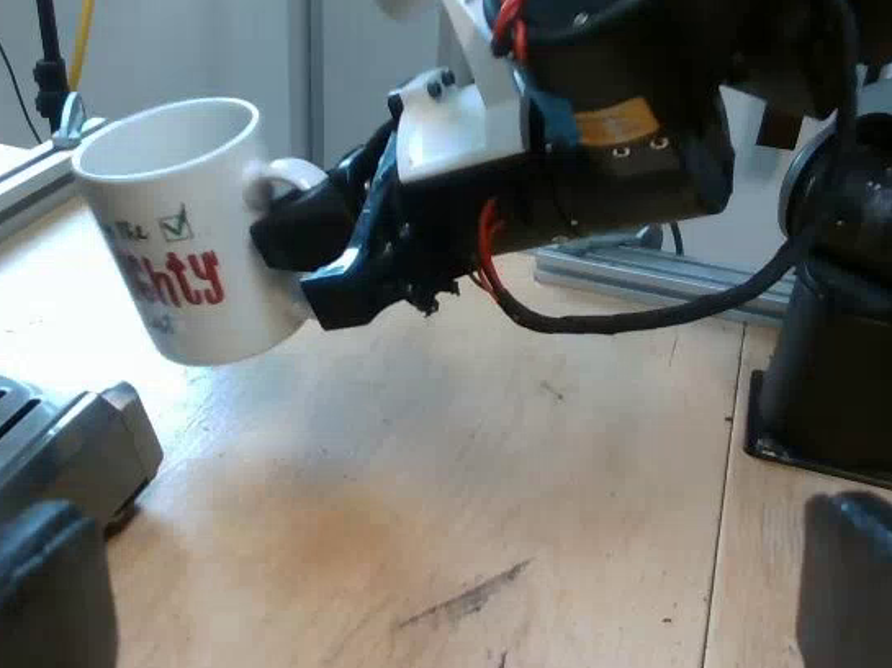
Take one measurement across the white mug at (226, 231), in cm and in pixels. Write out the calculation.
True span ~ 12.0 cm
Edge pixels: (169, 105), (276, 342)
Apparent span = sqrt((276 - 169)**2 + (342 - 105)**2) = 260 px
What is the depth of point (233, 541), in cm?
42.3
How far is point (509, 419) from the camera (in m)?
0.511
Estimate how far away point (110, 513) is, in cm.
40.5
